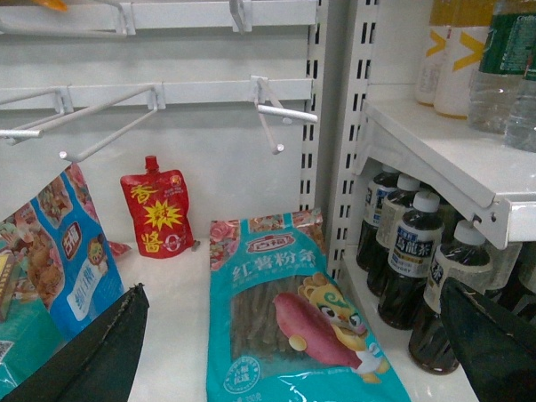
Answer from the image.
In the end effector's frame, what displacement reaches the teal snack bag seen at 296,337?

right by 34 mm, down by 241 mm, forward by 197 mm

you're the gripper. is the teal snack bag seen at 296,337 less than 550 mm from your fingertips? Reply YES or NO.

YES

